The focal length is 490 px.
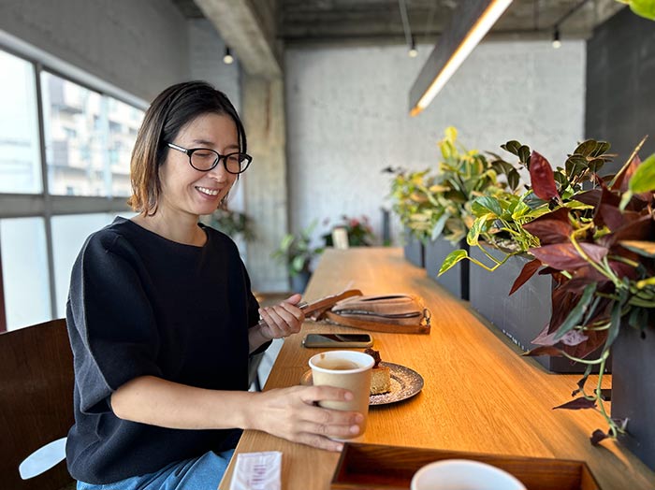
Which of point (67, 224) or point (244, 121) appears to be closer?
point (67, 224)

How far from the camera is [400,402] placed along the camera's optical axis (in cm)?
90

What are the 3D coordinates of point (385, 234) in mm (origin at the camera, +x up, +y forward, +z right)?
(143, 6496, 779)

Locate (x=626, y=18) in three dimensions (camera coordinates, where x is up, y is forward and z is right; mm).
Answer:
(2627, 5648, 3461)

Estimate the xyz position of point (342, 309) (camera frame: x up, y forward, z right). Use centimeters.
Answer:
(-20, 147, 5)

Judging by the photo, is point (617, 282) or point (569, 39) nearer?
point (617, 282)

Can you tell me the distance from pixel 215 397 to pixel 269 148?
240 inches

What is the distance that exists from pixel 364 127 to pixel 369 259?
429 centimetres

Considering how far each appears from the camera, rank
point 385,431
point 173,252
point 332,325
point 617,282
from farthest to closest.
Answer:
point 332,325, point 173,252, point 385,431, point 617,282

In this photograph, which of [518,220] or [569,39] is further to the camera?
[569,39]

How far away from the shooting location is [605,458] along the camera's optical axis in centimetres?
71

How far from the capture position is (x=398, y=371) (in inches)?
41.1

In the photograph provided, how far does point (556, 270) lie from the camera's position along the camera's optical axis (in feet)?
2.57

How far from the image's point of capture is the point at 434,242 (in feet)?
7.00

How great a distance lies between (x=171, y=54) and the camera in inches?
242

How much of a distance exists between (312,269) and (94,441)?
600 centimetres

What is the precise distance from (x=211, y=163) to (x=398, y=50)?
6282mm

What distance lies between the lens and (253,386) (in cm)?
310

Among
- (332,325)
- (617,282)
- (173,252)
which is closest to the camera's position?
(617,282)

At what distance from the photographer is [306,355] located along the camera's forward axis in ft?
3.89

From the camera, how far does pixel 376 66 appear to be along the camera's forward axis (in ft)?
22.4

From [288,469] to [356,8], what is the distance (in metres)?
6.92

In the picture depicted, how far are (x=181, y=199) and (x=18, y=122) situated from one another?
9.51ft
